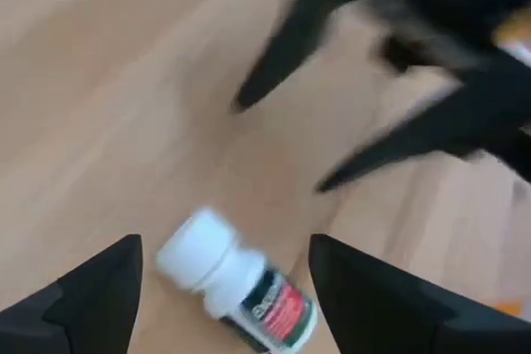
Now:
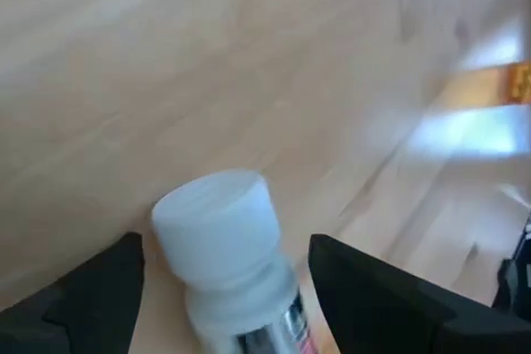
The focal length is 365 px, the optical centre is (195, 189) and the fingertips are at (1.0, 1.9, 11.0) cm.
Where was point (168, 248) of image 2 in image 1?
[165, 268]
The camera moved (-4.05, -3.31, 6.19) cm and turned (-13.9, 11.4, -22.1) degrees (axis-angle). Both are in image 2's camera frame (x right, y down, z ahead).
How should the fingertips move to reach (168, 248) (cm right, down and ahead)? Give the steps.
Match in image 1: (165, 268)
Lens distortion: small
Without the rotation = (165, 268) rotated by (13.9, -11.4, 22.1) degrees = (81, 150)
Disparity in y = 150 - 248 = -98 px
Pixels from centre = 150 - 189 = -39 px
Depth = (focal length * move down - pixels from centre * move ahead) / disparity = (365 * (-3.31) - (-39) * 6.19) / (-98) = (-1208.15 - (-241.41)) / (-98) = -966.74 / (-98) = 9.9 cm
Right of the camera = (x - centre x) * depth / focal length = (168 - 195) * 9.9 / 365 = -0.7 cm
Down from the camera = (y - centre y) * depth / focal length = (248 - 189) * 9.9 / 365 = 1.6 cm
Offset = (right, down, depth) - fingertips = (-0.7, 1.6, 9.9) - (1.0, 1.9, 11.0) = (-1.7, -0.3, -1.1) cm
Between the fingers? yes
